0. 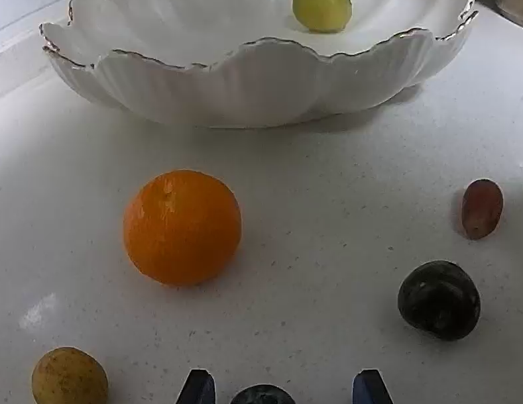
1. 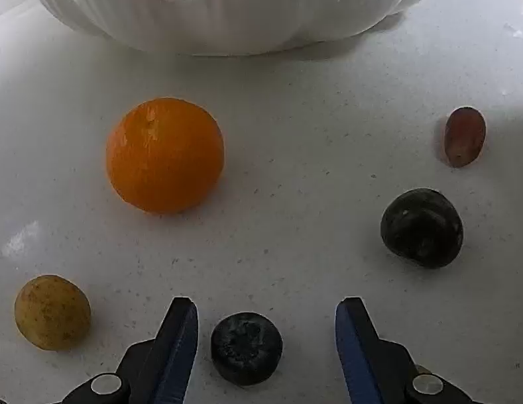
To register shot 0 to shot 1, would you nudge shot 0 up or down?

up

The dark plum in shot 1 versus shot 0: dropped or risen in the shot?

risen

